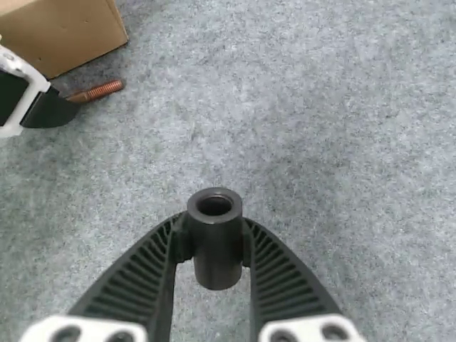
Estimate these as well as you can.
open gripper how much for the dark sleeve at x=213, y=249?
0.8 in.
How big is the dark sleeve at x=213, y=249 along its longest side?
(A) 1.7 in
(B) 2.9 in
(A)
What's the depth to the dark sleeve at x=213, y=249?
(A) 4.7 in
(B) 2.4 in
(A)
